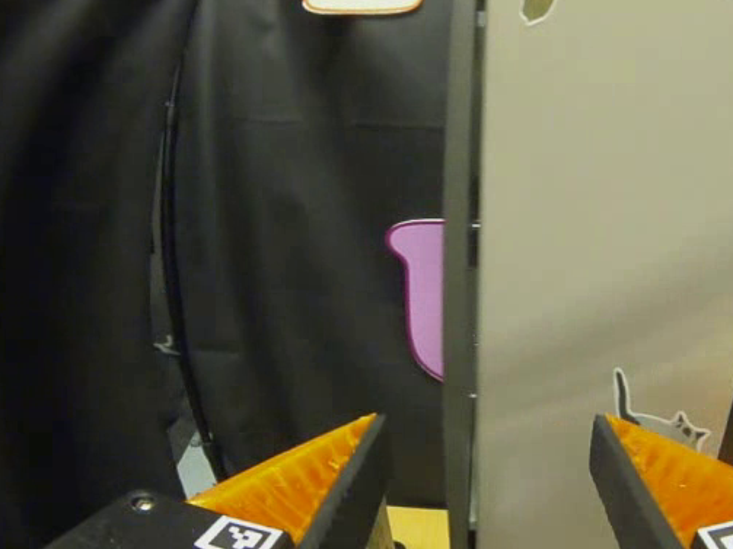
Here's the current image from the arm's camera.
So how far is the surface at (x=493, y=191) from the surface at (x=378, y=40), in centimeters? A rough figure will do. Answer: 45
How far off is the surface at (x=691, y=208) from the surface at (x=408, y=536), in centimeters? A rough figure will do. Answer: 76
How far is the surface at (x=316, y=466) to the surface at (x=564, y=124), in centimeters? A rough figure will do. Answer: 19
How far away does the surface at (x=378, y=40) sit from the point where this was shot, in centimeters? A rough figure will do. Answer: 57
